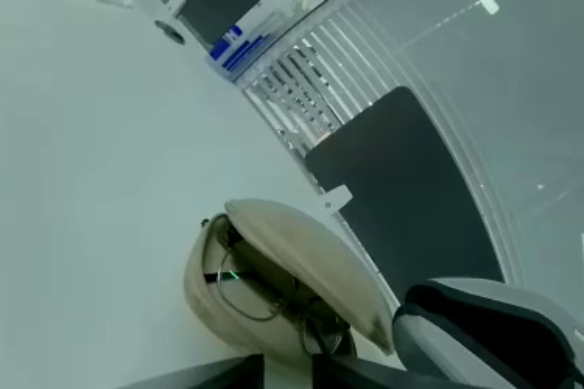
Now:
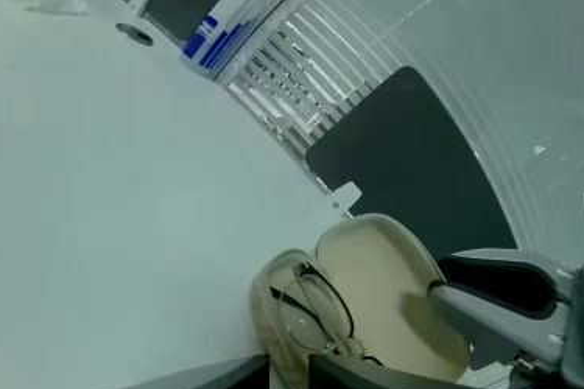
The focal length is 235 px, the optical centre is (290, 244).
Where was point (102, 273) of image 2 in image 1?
[123, 193]
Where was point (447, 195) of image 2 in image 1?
[433, 209]
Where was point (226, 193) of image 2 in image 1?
[230, 171]
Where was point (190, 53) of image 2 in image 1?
[215, 56]
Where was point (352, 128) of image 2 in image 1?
[351, 139]
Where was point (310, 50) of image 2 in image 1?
[322, 68]
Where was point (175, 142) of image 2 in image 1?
[194, 124]
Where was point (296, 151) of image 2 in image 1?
[300, 157]
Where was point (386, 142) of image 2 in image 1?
[380, 155]
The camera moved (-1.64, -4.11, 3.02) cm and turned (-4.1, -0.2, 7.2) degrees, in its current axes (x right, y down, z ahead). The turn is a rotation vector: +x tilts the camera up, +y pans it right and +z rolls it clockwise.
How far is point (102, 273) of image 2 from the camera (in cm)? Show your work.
In image 1: (123, 193)
Lens distortion: too large to triangulate
Depth ~ 9.4 cm
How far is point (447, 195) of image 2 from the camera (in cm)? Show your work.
In image 1: (433, 209)
Lens distortion: too large to triangulate
Depth ~ 37.3 cm
